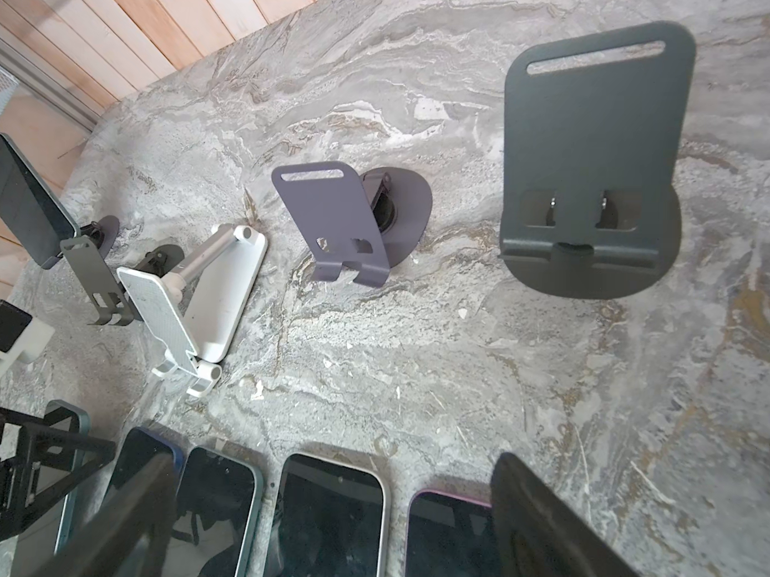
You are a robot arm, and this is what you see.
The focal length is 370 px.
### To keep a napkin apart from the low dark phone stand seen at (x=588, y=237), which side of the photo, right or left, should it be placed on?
Left

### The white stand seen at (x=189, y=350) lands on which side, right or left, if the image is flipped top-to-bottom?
Left

